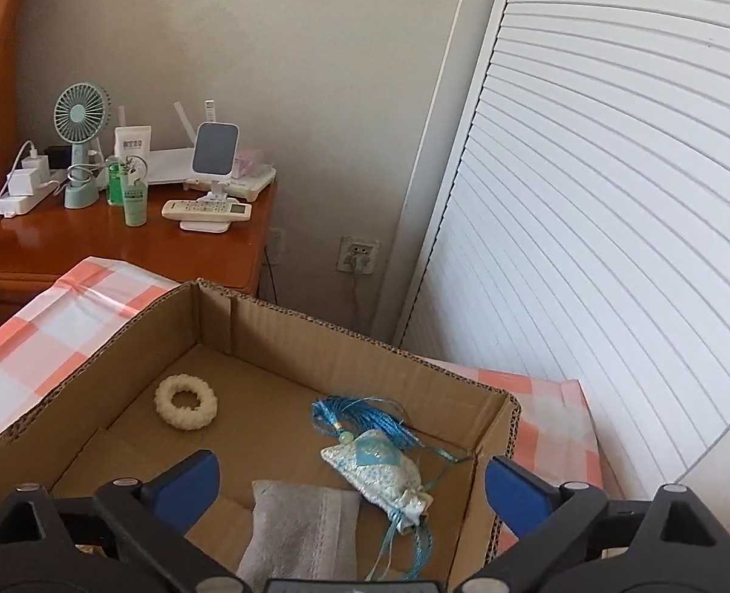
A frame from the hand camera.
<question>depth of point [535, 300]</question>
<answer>53.8 centimeters</answer>
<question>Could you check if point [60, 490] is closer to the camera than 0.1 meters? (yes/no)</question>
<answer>no</answer>
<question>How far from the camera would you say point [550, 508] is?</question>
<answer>9.0 centimeters</answer>
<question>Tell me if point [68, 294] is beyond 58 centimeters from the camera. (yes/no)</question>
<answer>no</answer>
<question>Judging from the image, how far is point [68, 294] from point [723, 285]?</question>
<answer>57.8 centimeters</answer>
